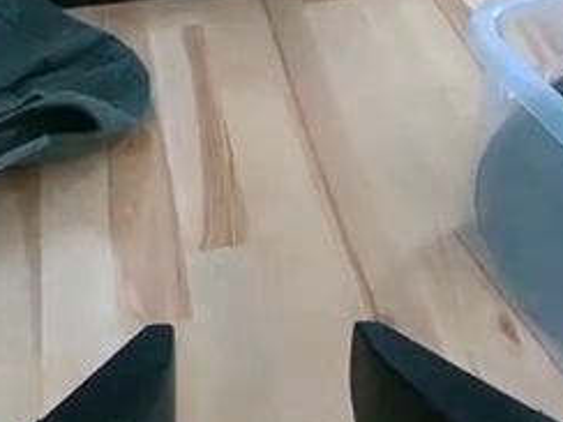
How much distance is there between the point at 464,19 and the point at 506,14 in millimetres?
261

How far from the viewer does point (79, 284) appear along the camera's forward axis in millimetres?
446

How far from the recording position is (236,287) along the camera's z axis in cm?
45.0

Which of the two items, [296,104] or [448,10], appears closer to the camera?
[296,104]

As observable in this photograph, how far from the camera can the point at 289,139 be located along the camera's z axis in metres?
0.537

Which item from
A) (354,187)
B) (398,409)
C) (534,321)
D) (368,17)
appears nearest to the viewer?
(398,409)

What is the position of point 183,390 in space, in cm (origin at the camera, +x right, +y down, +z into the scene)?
(-5.4, 9.7, 40.1)

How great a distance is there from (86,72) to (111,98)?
37 mm

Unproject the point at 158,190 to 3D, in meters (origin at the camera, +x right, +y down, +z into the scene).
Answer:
(-0.084, -0.014, 0.500)

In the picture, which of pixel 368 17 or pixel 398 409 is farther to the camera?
pixel 368 17

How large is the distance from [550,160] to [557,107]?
3.8cm

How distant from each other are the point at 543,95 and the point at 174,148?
26.5 centimetres

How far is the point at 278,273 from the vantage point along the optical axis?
18.01 inches

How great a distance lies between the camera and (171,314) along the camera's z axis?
17.11 inches

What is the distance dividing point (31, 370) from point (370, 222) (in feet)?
0.744

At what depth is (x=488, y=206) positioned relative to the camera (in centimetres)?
45.7

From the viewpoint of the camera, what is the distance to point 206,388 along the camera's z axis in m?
0.403

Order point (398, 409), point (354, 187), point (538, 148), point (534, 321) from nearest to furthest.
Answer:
point (398, 409)
point (538, 148)
point (534, 321)
point (354, 187)

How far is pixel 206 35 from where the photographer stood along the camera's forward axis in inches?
24.33

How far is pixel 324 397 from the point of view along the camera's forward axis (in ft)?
1.324

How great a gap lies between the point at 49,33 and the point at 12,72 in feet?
0.138

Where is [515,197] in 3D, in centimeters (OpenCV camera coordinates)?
(12.4, -0.7, 41.8)
